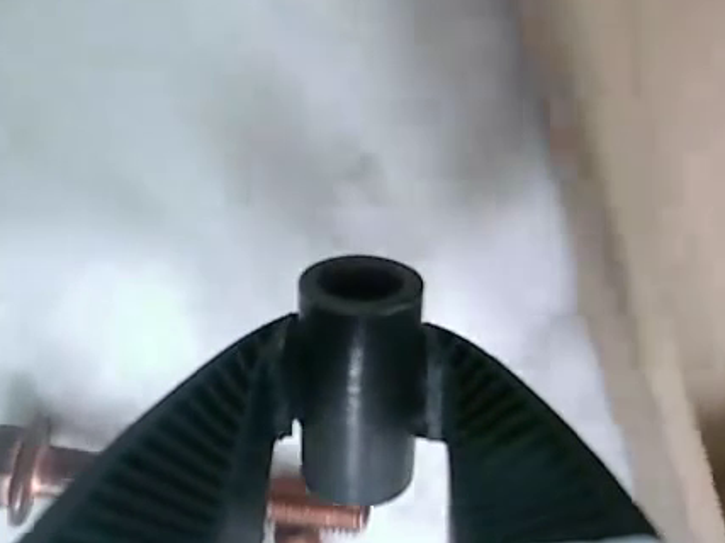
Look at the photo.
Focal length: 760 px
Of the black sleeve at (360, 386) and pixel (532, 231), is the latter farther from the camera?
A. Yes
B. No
A.
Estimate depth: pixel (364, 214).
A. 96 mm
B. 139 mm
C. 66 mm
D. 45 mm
B.
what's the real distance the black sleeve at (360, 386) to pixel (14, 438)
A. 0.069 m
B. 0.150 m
A.
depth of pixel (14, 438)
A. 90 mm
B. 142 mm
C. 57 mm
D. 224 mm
B.
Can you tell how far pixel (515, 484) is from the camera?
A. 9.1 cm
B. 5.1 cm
A.
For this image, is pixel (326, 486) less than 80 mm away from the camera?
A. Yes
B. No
B.
